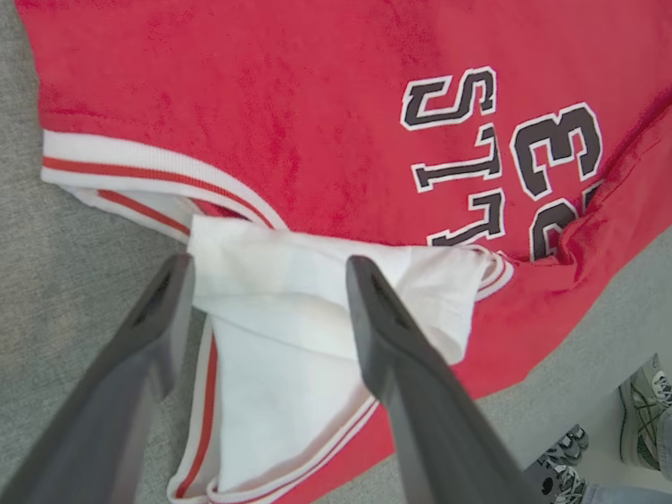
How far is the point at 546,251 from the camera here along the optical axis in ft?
0.866

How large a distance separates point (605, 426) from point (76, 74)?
121.6 cm

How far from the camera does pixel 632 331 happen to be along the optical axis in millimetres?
357

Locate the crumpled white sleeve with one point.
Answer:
(303, 295)

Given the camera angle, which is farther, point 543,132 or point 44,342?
point 543,132

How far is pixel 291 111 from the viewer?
169 mm

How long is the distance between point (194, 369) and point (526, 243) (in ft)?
0.612

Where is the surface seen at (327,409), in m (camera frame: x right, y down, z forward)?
(-0.004, 0.060, 0.167)

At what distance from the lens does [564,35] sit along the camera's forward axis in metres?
0.272

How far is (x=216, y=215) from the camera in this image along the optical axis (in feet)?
0.474

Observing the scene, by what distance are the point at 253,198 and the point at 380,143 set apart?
69mm

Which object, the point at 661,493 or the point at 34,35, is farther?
the point at 661,493

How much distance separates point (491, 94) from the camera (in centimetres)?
23.3

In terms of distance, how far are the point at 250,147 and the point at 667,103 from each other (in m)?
0.318

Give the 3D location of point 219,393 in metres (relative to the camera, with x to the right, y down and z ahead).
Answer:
(-0.039, 0.048, 0.143)

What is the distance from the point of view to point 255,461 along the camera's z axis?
0.496ft

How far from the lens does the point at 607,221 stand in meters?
0.276

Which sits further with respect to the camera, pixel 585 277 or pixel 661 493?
pixel 661 493
